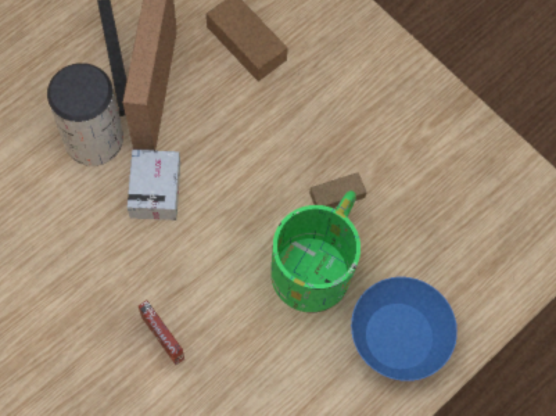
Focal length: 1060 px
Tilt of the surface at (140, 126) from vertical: 0 deg
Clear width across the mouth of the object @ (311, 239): 7.8 cm
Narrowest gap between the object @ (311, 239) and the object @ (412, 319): 1.7 cm
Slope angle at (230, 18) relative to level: 0 deg
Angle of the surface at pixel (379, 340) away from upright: 90 deg
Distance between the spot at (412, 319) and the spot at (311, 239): 13.5 cm
